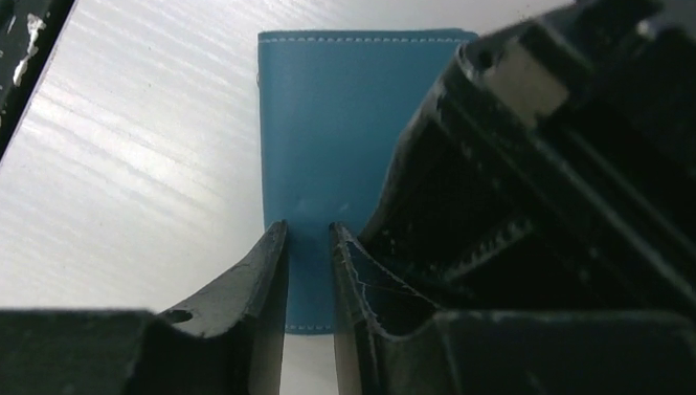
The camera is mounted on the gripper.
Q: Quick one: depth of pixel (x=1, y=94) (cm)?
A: 14.4 centimeters
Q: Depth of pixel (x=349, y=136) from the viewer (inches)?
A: 5.8 inches
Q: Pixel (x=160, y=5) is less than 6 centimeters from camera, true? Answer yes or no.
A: no
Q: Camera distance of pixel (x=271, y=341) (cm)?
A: 9.8 centimeters
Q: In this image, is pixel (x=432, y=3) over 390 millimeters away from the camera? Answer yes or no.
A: no
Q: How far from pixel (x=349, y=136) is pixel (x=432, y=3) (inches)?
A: 2.4 inches
